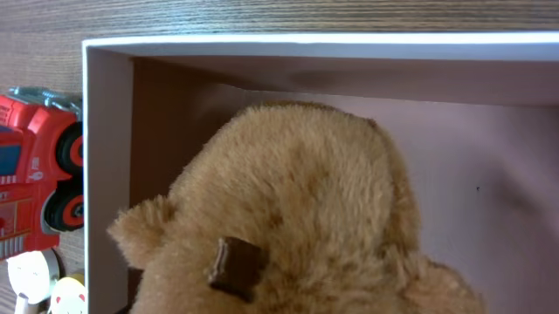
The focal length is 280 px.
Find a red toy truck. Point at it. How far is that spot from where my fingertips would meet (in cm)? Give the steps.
Where the fingertips would meet: at (276, 259), depth ≈ 9.5 cm
Red toy truck: at (41, 147), depth ≈ 16.0 cm
Forward = object depth − fingertip depth = 16.0 − 9.5 = 6.5 cm
Right of the fingertips ≈ -13.4 cm
Down from the fingertips ≈ -3.9 cm
Distance = √(forward² + right² + down²) = √(6.5² + (-13.4)² + (-3.9)²) = 15.4 cm
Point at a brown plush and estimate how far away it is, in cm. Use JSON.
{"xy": [292, 186], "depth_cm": 6.8}
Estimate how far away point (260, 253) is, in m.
0.062
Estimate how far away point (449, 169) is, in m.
0.131
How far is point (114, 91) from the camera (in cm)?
9.1
